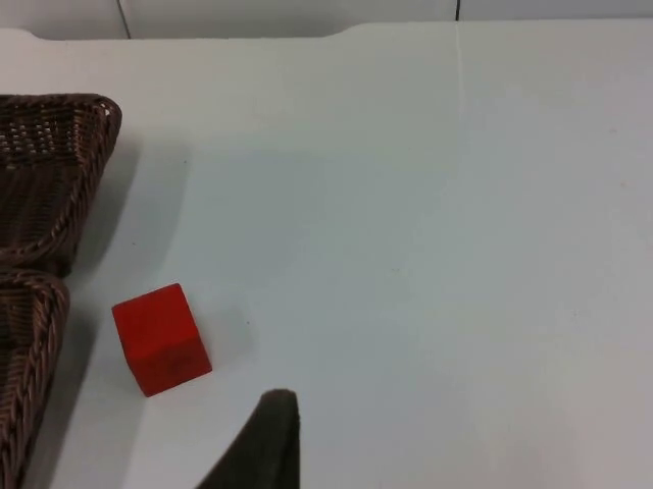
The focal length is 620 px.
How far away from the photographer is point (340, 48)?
2.298 ft

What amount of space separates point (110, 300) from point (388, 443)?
0.242m

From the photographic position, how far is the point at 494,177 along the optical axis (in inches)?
21.65

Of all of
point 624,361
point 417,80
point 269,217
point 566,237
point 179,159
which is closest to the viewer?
point 624,361

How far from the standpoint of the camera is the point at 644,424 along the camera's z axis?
0.395 metres

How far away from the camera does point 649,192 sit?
0.528 m

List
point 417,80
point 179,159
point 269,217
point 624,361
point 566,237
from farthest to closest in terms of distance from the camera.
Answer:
point 417,80, point 179,159, point 269,217, point 566,237, point 624,361

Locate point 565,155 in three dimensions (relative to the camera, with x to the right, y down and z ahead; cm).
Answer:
(21.6, -9.6, 56.3)

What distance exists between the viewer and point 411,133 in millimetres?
596

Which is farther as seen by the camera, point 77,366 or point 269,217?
point 269,217

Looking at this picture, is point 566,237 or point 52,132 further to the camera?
point 52,132

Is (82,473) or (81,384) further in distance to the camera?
(81,384)

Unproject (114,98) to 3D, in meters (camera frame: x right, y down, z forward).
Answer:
(-0.222, -0.173, 0.661)

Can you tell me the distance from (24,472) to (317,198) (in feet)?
0.997

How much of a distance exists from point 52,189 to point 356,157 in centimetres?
27.2

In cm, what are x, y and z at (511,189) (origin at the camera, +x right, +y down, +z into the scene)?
(16.1, -6.2, 53.9)

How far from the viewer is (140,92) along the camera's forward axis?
667 mm

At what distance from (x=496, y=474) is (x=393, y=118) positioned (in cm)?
35.9

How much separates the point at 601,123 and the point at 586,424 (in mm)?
315

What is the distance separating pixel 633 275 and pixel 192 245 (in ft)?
1.136

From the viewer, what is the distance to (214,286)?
0.489 meters

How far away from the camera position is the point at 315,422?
41.0cm

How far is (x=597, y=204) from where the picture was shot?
0.522 m
